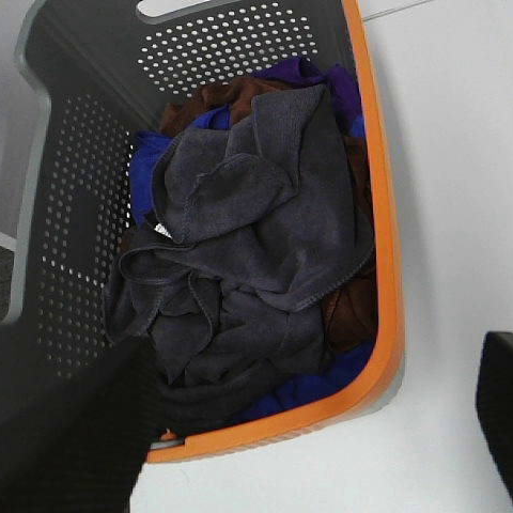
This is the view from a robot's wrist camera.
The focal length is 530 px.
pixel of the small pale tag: (160, 229)
